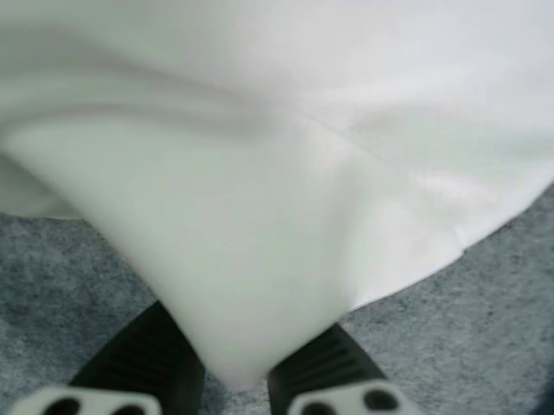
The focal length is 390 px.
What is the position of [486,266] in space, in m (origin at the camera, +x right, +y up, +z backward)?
(0.068, -0.020, -0.130)

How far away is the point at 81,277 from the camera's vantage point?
5.40 inches

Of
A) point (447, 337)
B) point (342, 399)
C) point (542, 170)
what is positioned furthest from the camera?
point (447, 337)

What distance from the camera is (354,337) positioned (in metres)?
0.147

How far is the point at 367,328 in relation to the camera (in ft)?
0.475

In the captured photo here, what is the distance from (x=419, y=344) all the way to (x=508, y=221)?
0.182ft

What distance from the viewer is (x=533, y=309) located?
13.7 centimetres

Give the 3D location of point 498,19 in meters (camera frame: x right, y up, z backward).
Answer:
(0.054, 0.047, -0.098)

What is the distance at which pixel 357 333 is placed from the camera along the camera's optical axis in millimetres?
146

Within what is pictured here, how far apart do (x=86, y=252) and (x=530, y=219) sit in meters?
0.145

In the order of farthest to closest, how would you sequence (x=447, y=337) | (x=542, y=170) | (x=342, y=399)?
(x=447, y=337)
(x=542, y=170)
(x=342, y=399)

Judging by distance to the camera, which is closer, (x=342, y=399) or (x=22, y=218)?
(x=342, y=399)

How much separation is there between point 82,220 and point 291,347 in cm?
7.9

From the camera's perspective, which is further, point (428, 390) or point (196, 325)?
point (428, 390)

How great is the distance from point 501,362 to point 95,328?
0.155 metres

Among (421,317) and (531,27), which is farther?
(421,317)

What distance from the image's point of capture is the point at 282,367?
10.0 centimetres

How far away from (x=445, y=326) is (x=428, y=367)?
0.022 metres

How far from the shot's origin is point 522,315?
0.455 ft

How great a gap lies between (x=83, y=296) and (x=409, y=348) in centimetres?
12.2

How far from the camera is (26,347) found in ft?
0.505

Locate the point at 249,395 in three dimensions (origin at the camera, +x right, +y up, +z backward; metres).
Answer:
(-0.014, -0.077, -0.161)

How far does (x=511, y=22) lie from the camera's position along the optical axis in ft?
0.320
